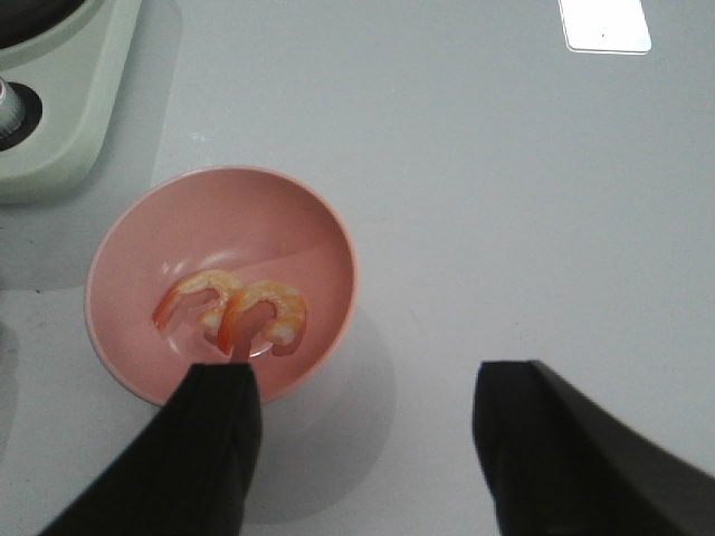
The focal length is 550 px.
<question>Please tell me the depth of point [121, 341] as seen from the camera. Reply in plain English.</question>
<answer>Somewhere near 27.5 cm.</answer>
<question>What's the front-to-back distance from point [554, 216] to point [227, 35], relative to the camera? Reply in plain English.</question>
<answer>6.1 cm behind.</answer>
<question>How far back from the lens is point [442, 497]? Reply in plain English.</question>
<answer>Looks like 29.5 cm.</answer>
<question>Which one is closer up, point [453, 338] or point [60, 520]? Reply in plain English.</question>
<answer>Point [60, 520], I think.</answer>
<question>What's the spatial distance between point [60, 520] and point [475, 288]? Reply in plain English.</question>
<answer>About 29.6 cm apart.</answer>
